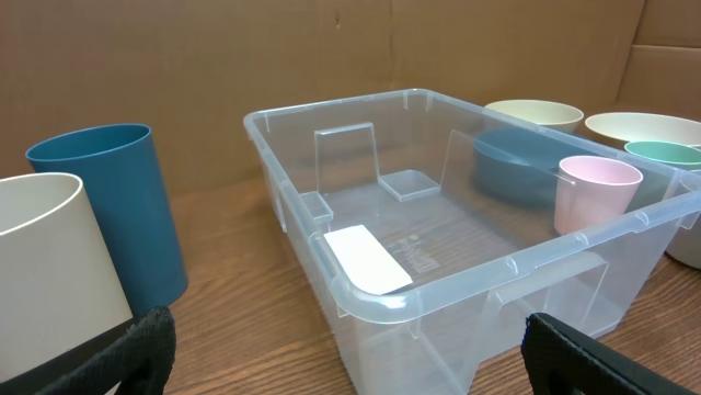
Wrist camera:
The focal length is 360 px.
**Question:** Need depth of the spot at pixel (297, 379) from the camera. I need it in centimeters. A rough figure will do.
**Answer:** around 28 cm

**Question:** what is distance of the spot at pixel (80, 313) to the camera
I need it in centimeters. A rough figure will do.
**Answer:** around 22 cm

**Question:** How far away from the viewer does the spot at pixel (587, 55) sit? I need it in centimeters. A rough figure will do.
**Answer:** around 82 cm

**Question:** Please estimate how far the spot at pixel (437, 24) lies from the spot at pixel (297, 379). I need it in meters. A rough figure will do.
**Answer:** around 0.61 m

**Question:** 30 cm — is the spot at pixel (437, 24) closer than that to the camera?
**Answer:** no

